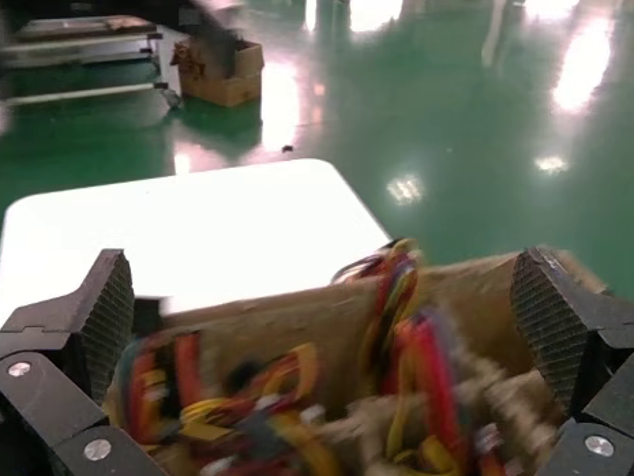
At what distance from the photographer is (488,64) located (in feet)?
12.03

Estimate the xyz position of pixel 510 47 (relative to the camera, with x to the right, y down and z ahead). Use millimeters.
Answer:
(1263, -1254, 3967)

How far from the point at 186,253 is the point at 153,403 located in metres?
0.59

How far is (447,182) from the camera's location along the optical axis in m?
2.51

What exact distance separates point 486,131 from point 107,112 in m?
1.88

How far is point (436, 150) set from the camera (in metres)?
2.73

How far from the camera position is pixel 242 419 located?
12.38 inches

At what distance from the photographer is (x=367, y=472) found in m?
0.35

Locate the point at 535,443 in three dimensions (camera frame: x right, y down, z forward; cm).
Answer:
(12.4, 11.8, 34.9)

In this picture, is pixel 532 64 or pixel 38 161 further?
pixel 532 64

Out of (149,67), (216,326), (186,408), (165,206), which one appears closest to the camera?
(186,408)

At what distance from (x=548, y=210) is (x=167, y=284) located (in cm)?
189.3

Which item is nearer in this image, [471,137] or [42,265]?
[42,265]

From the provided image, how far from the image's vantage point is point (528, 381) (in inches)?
14.82

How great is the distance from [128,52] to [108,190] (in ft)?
8.62

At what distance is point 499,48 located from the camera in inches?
154.59

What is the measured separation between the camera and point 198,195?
1.04 meters
